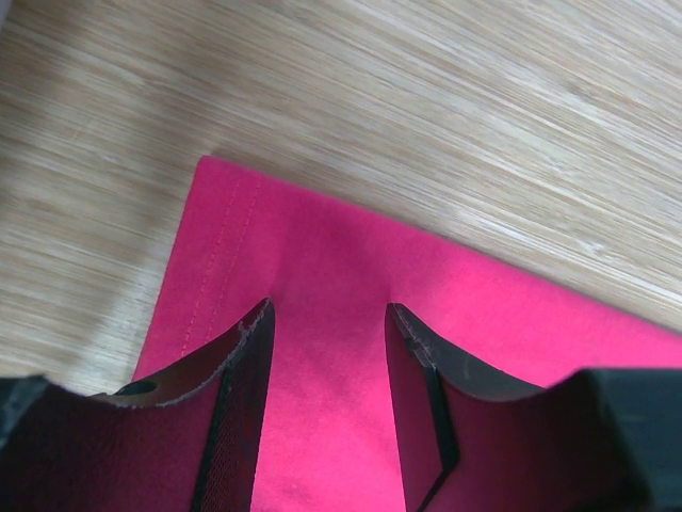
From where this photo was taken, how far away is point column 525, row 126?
15.2 centimeters
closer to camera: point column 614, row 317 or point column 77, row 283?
point column 77, row 283
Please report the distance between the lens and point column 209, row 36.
13.3 centimeters
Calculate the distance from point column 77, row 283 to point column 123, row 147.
5.0 centimeters
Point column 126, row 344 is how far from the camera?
15.2 centimeters
